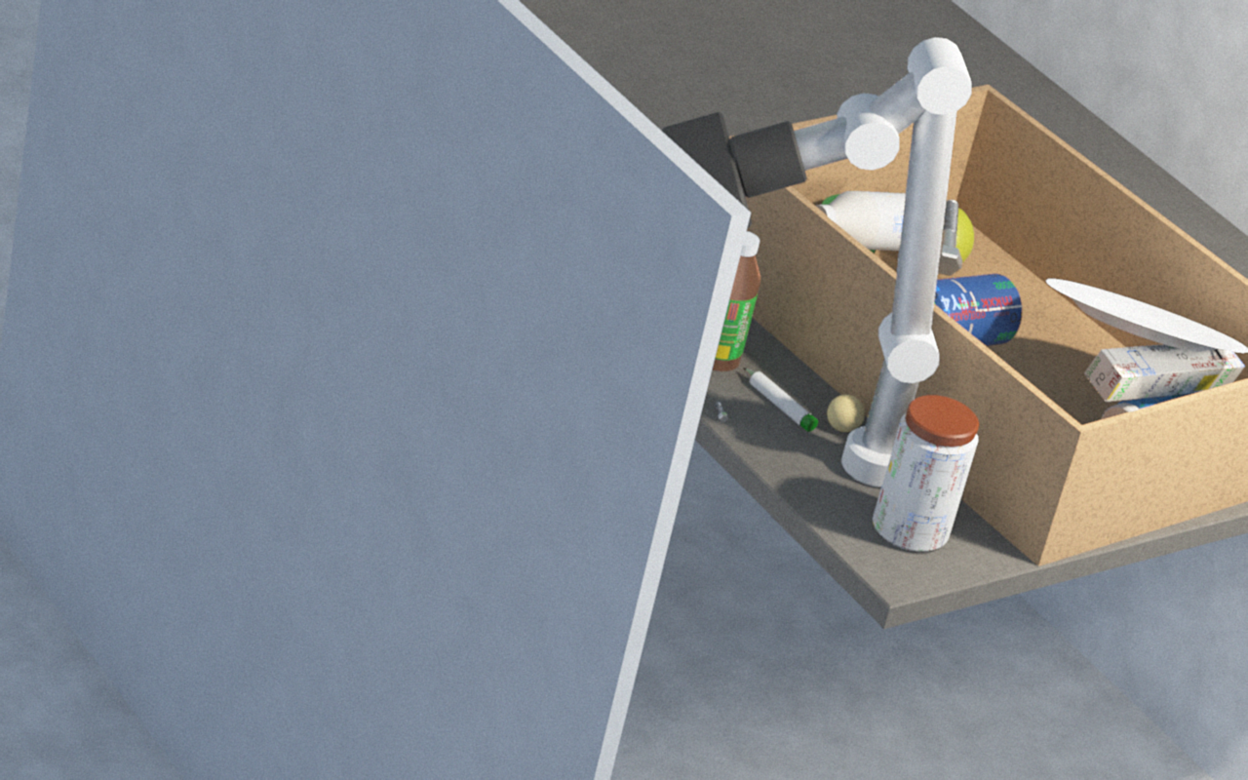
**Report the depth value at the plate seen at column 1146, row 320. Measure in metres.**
3.88 m

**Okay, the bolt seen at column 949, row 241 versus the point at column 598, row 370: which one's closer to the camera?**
the point at column 598, row 370

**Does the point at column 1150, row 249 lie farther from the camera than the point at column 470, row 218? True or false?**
true

